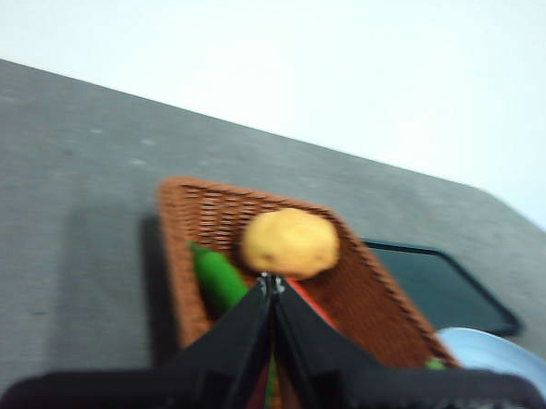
Seen from the camera, the yellow-brown potato at pixel column 290, row 243 lies at a depth of 35.3 cm.
Seen from the camera, the spot at column 257, row 295 lies at a depth of 11.3 cm.
Seen from the camera, the spot at column 65, row 33 lies at a depth of 65.3 cm.
Seen from the camera, the spot at column 524, row 133 lies at a depth of 111.7 cm.
Seen from the camera, the spot at column 187, row 253 lies at a depth of 27.9 cm.
Seen from the camera, the spot at column 122, row 237 lies at a depth of 37.3 cm.
The z-distance from the camera to the spot at column 414, row 172 is 105.5 cm.
The estimated depth of the spot at column 77, row 345 from the camera is 26.1 cm.
